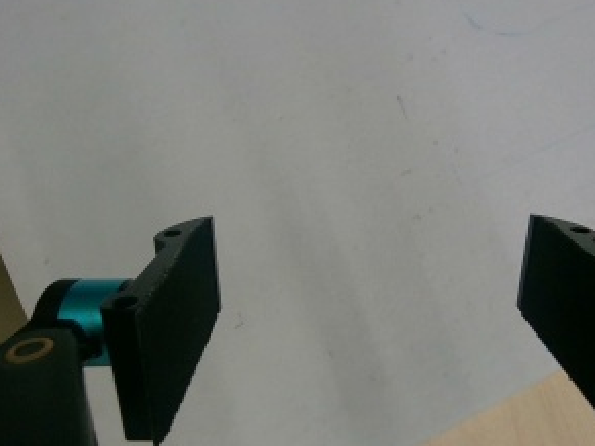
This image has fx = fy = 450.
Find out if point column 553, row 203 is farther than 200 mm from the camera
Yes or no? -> Yes.
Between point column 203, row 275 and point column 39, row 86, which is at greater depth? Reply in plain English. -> Point column 39, row 86.
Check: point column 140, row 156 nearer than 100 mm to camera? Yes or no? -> No.
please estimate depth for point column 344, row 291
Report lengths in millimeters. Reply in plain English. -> It's about 254 mm away.
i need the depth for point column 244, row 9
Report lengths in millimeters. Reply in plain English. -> Close to 265 mm.
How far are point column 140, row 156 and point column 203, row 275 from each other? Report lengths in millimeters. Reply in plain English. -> It comes to 180 mm.
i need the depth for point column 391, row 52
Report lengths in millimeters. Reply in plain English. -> Maybe 267 mm.
